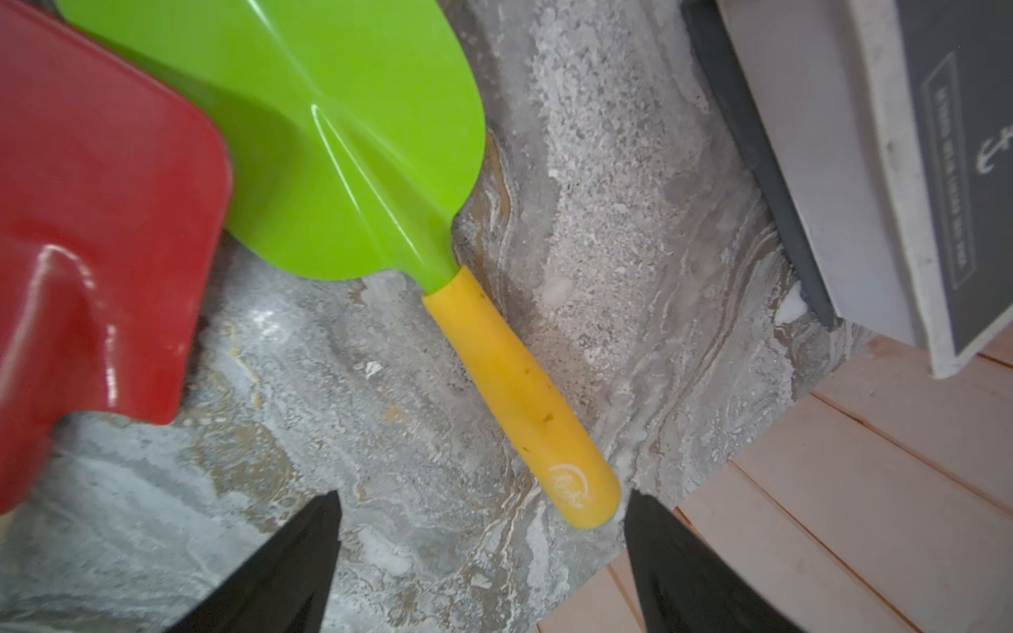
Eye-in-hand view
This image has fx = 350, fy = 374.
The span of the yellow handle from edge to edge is 2.2 centimeters.
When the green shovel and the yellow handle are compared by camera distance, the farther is the yellow handle.
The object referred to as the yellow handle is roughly 9.8 centimeters long.
